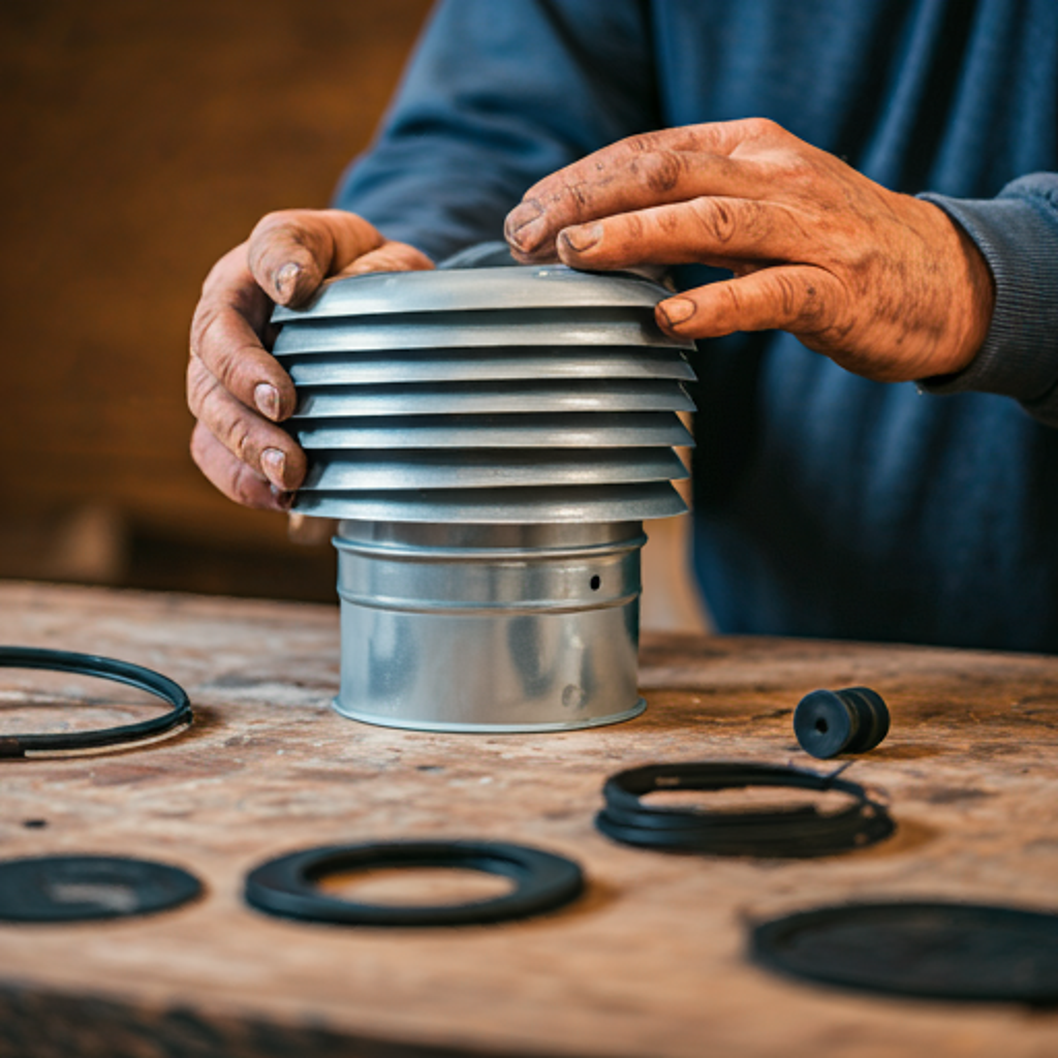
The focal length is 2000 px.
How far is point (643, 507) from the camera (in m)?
0.796
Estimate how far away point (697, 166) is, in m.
0.785
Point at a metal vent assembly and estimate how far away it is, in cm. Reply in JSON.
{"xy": [488, 486], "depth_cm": 76.3}
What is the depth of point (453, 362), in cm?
76.0
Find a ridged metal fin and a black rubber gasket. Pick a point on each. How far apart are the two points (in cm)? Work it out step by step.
Ridged metal fin: at (486, 364), depth ≈ 75.7 cm
Black rubber gasket: at (490, 858), depth ≈ 63.8 cm
Offset in the image plane ≈ 16.7 cm
Depth offset = 75.7 − 63.8 = 11.9 cm
Distance = √(offset in the image plane² + depth offset²) = √(16.7² + 11.9²) = 20.5 cm
